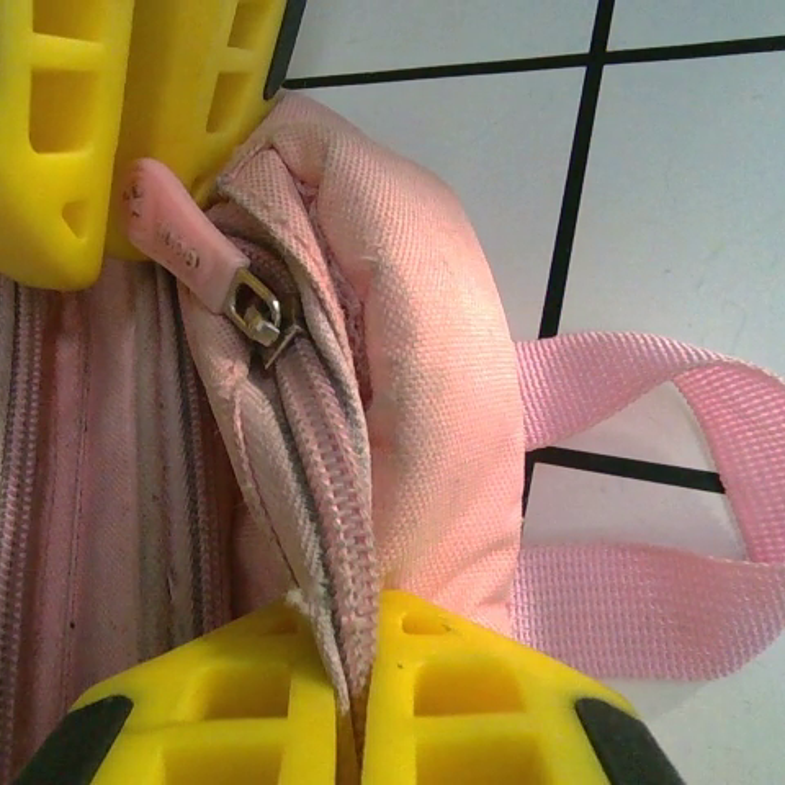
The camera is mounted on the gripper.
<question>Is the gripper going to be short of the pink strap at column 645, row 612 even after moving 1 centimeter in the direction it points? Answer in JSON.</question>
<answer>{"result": true}</answer>
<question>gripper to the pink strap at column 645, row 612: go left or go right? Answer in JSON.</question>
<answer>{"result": "right"}</answer>
